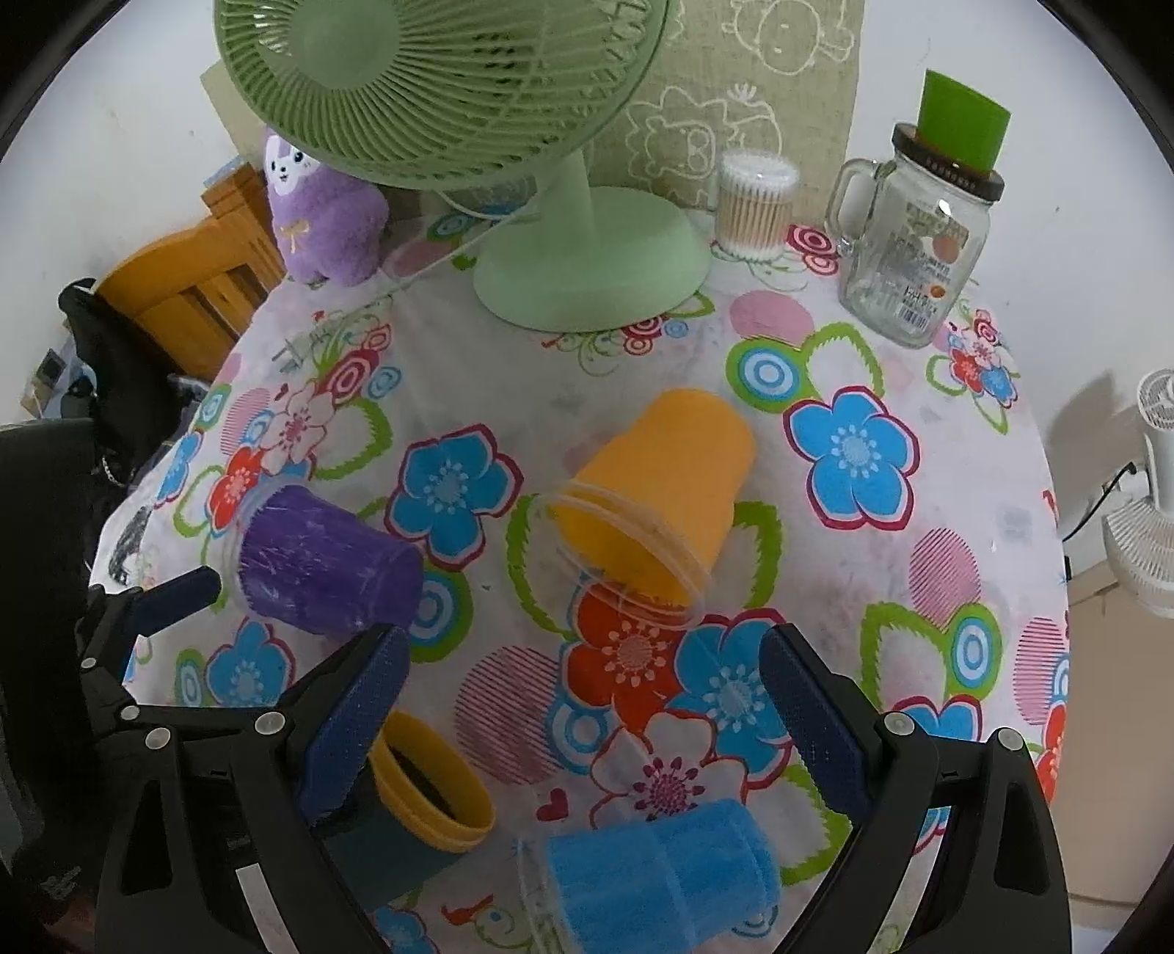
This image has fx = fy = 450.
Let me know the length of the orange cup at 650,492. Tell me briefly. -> Probably 94 mm.
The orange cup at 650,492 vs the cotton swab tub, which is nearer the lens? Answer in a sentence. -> I'd say the orange cup.
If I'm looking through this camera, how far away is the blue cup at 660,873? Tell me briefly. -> 106 mm or so.
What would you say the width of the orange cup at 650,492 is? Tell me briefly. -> About 56 mm, judging by the image.
